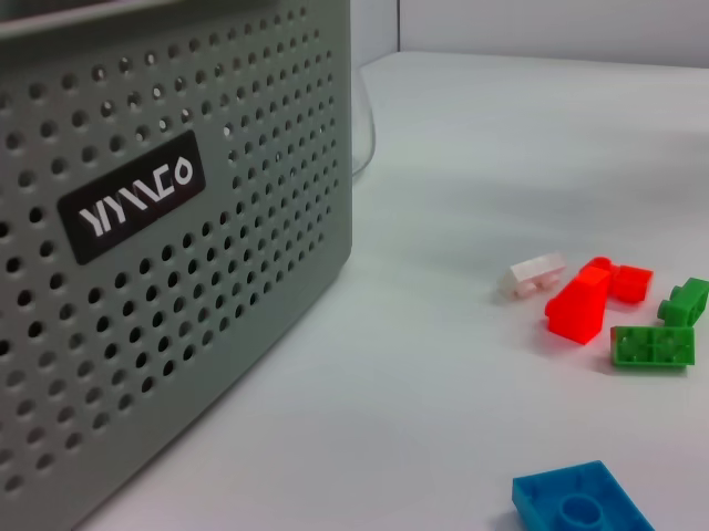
Query: From the point at 603,241, how far is the blue block seen at 581,505?
Result: approx. 8.5 in
Query: What's the depth to the point at 184,386?
Result: approx. 9.9 in
Query: What's the distance between the point at 40,466 and the point at 73,430?
Result: approx. 0.5 in
Query: So how far is the point at 184,386 from the point at 130,476?
Result: approx. 1.4 in
Query: What depth would a depth sensor at the camera report for the blue block seen at 581,505?
Result: approx. 8.5 in
Query: The point at 130,476 is how far from the camera?
Result: approx. 9.4 in
